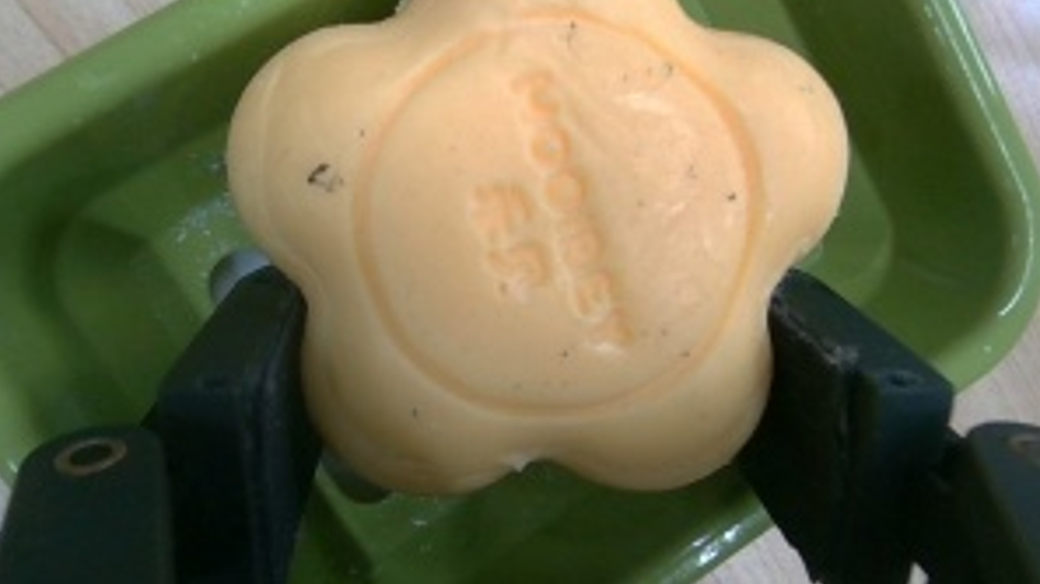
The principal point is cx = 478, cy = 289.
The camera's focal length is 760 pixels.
so where's the yellow flower-shaped soap relative to the camera? x, y, z please, in inches, axes x forward, y right, z up.
(2.3, 0.2, 0.4)

